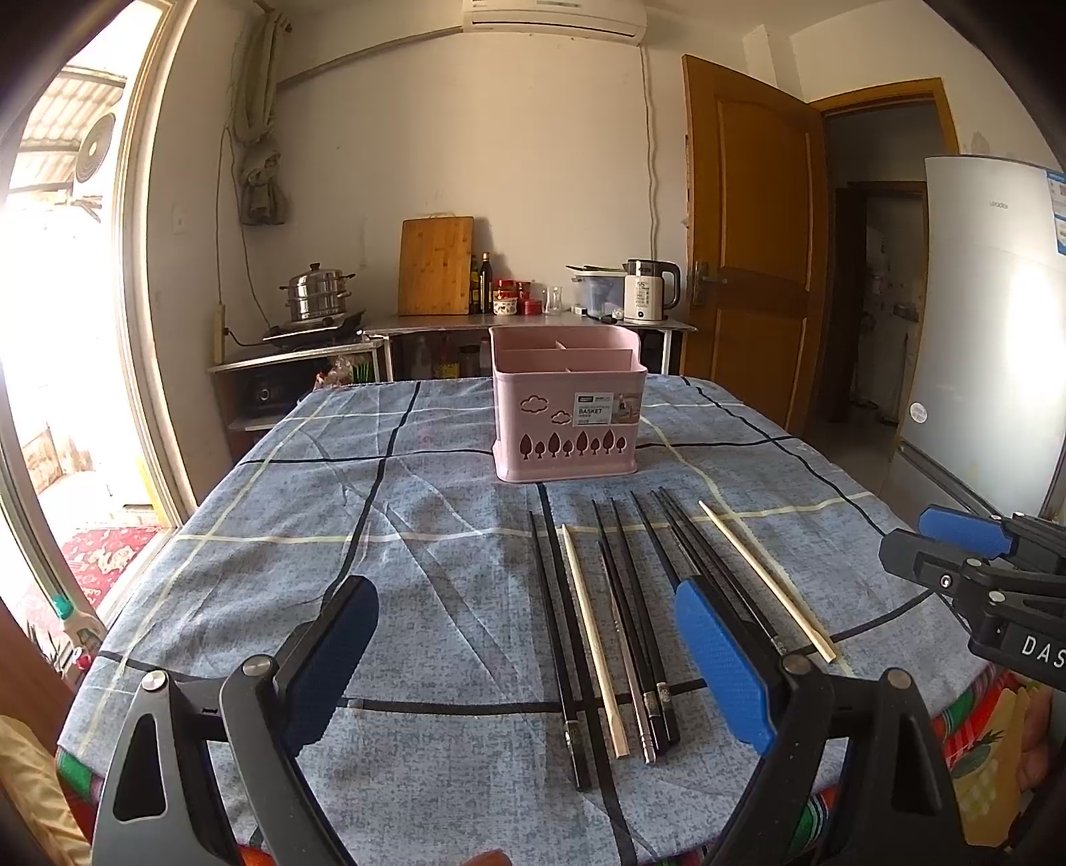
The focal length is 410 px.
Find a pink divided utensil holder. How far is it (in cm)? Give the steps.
Location: (567, 389)
Edges: (495, 404), (641, 400)
Size in pixels = √((641 − 495)² + (404 − 400)²) = 146 px
True size ≈ 14.2 cm
Depth = focal length × true size ÷ size in pixels = 410 × 14.2 ÷ 146 = 39.9 cm
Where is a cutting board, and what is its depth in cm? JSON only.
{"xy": [438, 244], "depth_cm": 151.3}
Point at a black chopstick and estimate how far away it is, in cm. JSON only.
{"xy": [571, 729], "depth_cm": 17.4}
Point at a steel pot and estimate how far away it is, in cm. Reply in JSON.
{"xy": [316, 293], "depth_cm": 128.9}
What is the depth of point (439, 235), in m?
1.501
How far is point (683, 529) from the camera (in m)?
0.328
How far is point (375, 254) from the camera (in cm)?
153.5
